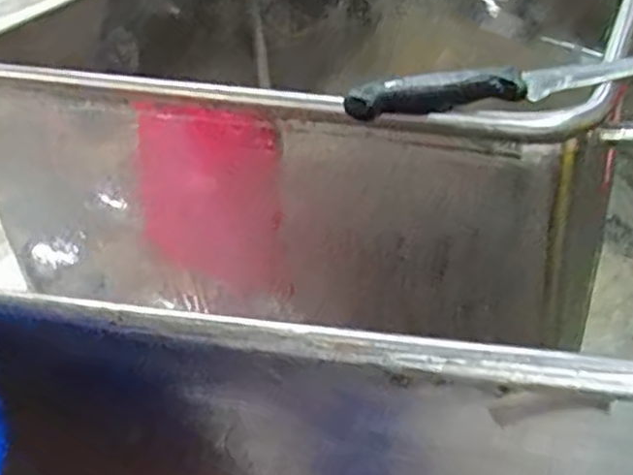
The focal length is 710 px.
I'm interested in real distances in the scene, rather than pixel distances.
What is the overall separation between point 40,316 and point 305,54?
1037 millimetres

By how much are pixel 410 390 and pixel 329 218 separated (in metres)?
0.362

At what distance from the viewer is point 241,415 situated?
37.4cm

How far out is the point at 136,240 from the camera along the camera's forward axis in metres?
1.266

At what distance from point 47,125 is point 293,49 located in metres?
0.459

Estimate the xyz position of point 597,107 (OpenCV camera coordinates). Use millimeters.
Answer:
(198, -92, 487)

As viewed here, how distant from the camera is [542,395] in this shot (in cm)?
30.5

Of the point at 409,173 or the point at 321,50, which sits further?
the point at 321,50

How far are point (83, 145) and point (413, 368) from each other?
1041 millimetres

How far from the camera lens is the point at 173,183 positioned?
1.375 metres

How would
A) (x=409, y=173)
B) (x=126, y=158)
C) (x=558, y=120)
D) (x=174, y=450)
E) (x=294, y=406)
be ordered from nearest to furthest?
(x=294, y=406)
(x=174, y=450)
(x=558, y=120)
(x=409, y=173)
(x=126, y=158)

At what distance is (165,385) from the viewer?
38.1 centimetres

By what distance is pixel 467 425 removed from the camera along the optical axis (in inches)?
12.86

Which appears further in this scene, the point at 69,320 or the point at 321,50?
the point at 321,50

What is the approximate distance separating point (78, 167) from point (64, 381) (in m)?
0.891

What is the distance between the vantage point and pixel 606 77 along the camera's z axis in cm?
53.6

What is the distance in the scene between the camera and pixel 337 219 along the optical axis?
2.198 feet

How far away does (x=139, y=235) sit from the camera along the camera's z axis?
4.153ft

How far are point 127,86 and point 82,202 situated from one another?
26.90 inches

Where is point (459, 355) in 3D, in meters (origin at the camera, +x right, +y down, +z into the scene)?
(0.066, 0.054, 0.320)

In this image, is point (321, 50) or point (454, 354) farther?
point (321, 50)

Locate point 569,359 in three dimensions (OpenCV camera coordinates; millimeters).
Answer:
(112, 54, 306)

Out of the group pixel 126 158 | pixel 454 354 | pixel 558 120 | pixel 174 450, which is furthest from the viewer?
pixel 126 158
